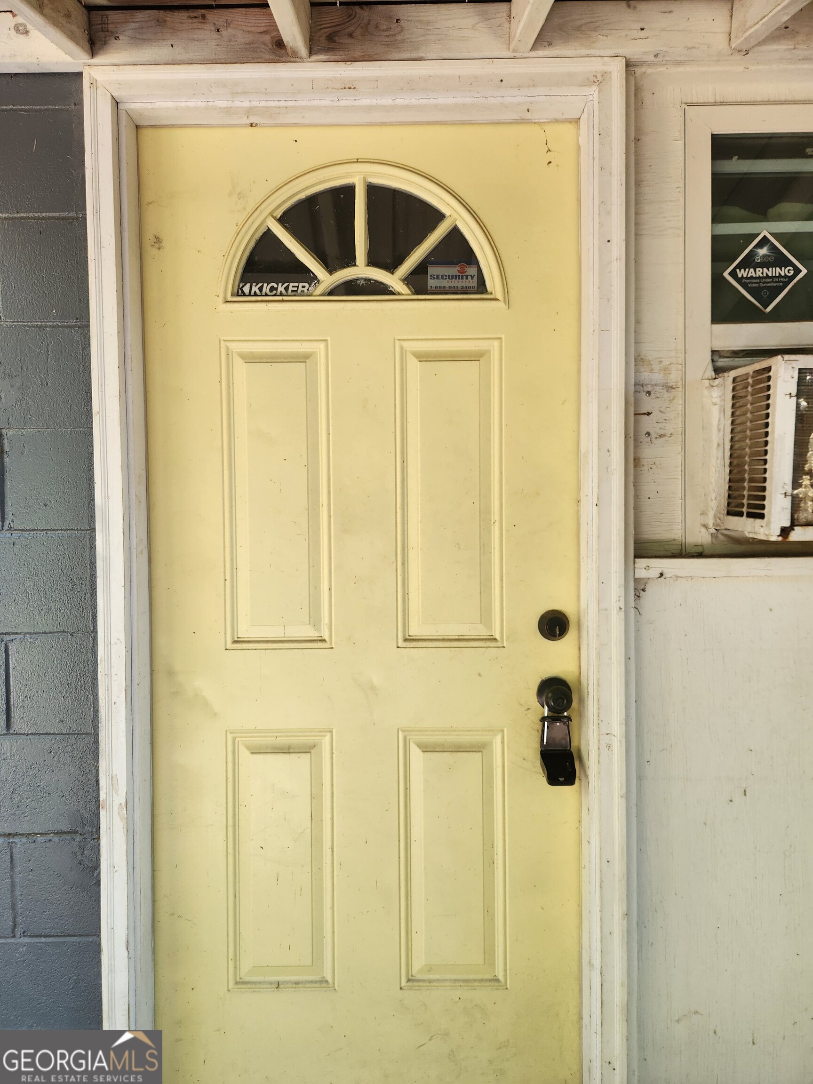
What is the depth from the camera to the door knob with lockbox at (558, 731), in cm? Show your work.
Opposite edges: (553, 676), (558, 785)
Actual span across the view ≈ 22.1 cm
Span in the image = √((558 − 553)² + (785 − 676)²) = 109 px
Focal length ≈ 720 px
Depth = focal length × actual span ÷ span in the image = 720 × 22.1 ÷ 109 = 146.0 cm
